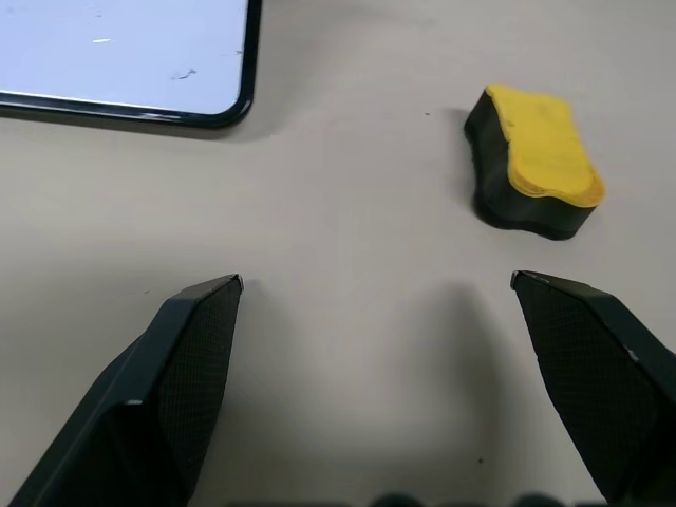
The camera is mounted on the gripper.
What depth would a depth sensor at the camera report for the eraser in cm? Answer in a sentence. The camera sees the eraser at a depth of 13.0 cm.
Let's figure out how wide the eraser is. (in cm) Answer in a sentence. To fit around the eraser, the fingers should spread 4.4 cm.
